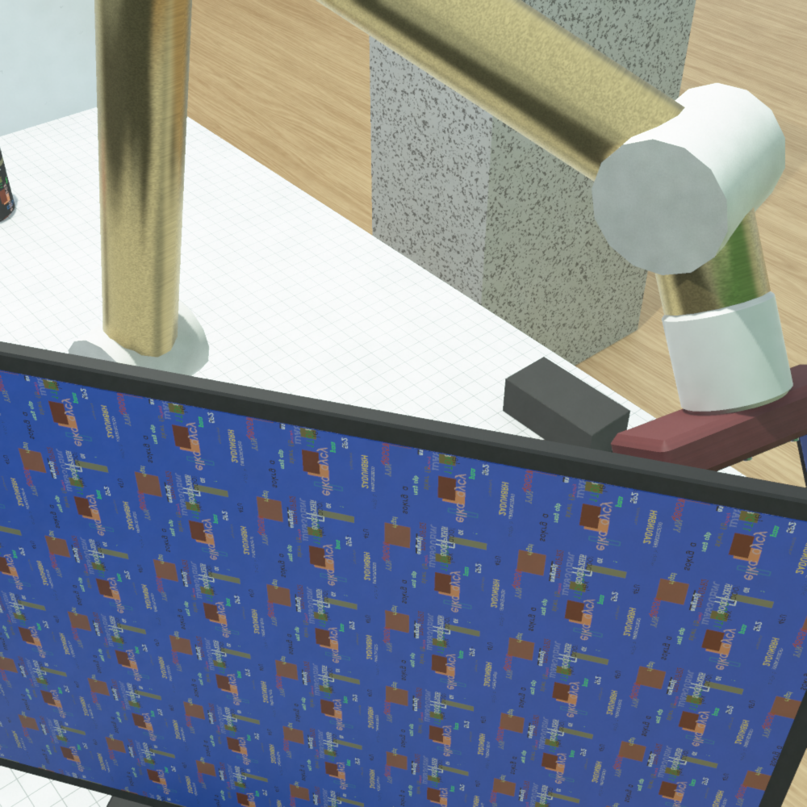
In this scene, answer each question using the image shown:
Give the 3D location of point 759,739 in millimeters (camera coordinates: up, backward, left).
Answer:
(-139, -451, -148)

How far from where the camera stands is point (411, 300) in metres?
1.170

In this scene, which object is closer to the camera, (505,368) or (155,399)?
(155,399)

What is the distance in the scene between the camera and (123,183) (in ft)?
2.416

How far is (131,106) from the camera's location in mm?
692

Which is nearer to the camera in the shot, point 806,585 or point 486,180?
point 806,585

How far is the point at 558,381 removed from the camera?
1.002 metres

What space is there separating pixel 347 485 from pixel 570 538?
8.7 centimetres

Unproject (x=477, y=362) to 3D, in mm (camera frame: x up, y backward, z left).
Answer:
(41, -1087, -74)

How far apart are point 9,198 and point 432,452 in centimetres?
104.1

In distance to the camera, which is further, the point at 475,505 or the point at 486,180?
the point at 486,180

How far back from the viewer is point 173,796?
622mm

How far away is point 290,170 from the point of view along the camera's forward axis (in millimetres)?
3118

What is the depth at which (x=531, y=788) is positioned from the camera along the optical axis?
0.519 m

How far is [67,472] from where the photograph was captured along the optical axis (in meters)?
0.462

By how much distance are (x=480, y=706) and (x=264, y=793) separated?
0.555 ft

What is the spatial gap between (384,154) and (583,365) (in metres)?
0.671

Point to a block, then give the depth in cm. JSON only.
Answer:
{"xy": [562, 407], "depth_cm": 97.3}
